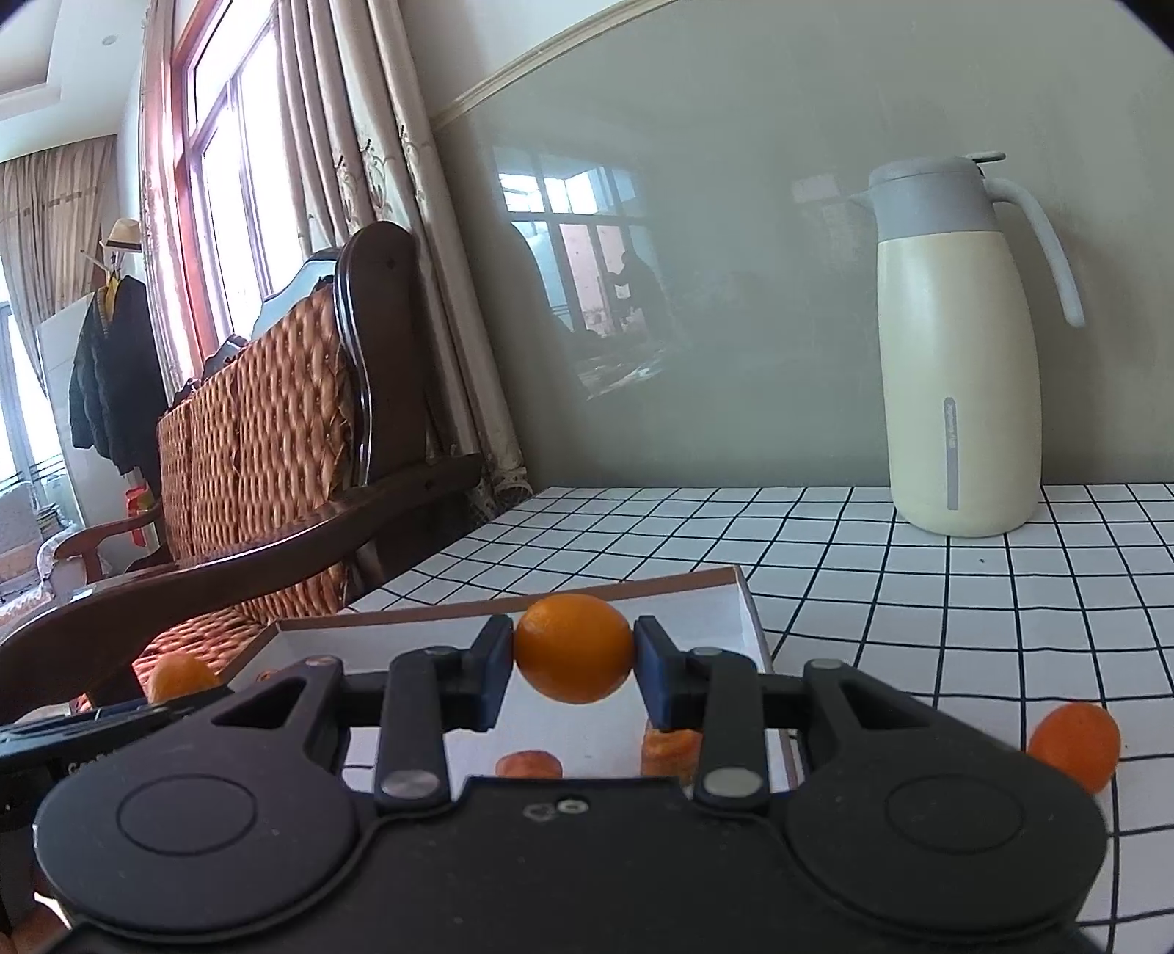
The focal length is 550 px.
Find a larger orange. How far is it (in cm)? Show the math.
Pixel: (572, 641)
Endpoints: (574, 593), (574, 703)
Apparent size = 703 - 593 = 110 px
Real size ~ 2.7 cm
Depth = focal length * real size / apparent size = 550 * 2.7 / 110 = 13.5 cm
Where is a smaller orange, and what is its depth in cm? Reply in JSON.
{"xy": [177, 674], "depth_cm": 18.1}
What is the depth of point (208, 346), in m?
1.590
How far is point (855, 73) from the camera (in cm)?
33.8
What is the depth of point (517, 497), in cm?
74.0
